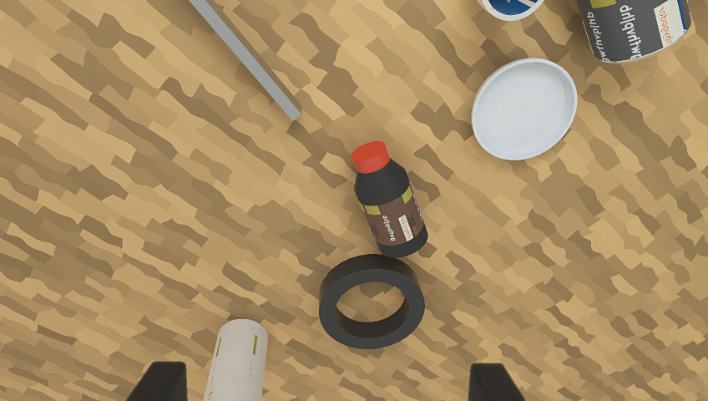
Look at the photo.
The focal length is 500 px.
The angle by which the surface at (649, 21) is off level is 11°.
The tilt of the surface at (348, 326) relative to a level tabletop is 90°.
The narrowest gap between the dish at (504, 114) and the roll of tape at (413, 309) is 6 inches.
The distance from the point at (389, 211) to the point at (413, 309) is 5 inches.
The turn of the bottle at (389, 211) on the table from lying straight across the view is 70°.
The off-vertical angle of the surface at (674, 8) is 69°.
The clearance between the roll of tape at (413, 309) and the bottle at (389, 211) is 1 inch.
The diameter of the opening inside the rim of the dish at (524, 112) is 3 inches.
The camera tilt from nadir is 30°.
